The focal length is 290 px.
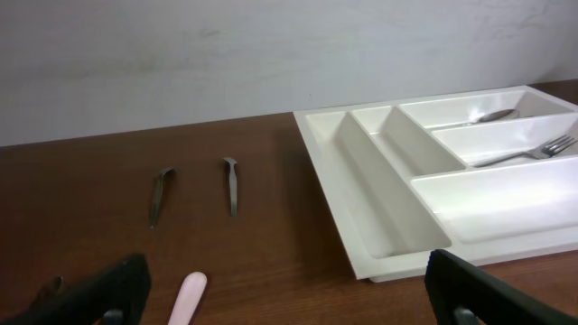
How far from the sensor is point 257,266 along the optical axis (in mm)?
298

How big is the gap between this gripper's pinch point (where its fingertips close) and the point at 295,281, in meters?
0.20

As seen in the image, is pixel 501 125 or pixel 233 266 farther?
pixel 501 125

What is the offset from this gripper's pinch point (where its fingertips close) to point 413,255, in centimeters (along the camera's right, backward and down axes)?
(10.2, -14.6, 4.3)

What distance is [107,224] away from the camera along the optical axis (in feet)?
1.19

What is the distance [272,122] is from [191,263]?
0.34 m

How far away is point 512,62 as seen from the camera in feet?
2.12

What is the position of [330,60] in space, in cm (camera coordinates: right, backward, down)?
(8.1, -58.5, -20.5)

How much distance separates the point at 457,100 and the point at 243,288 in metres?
0.47

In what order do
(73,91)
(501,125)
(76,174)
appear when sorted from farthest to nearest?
(73,91)
(76,174)
(501,125)

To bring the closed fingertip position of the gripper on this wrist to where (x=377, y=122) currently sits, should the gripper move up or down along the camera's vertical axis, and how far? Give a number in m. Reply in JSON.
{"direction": "up", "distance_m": 0.105}

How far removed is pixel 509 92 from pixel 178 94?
0.61m

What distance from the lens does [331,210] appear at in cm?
28.9

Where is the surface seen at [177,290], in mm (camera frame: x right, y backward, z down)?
(-108, -279, 122)

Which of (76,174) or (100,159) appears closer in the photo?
(76,174)

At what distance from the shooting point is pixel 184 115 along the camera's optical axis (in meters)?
0.59

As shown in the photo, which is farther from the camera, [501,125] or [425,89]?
[425,89]

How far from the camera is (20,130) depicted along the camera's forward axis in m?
0.56

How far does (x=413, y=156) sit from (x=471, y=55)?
357 mm

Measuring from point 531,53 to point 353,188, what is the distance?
58.0 cm

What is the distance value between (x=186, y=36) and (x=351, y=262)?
1.591ft

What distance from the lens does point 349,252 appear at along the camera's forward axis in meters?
0.24

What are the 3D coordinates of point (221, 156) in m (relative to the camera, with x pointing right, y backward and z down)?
(-0.113, -0.485, -0.011)

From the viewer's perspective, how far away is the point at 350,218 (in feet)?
0.91

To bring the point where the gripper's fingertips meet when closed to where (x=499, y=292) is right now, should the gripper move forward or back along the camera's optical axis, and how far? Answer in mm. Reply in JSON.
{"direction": "back", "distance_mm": 30}

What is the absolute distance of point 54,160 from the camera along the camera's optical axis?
0.51m

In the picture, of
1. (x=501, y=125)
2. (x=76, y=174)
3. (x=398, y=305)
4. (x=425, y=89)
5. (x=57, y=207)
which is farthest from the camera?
(x=425, y=89)
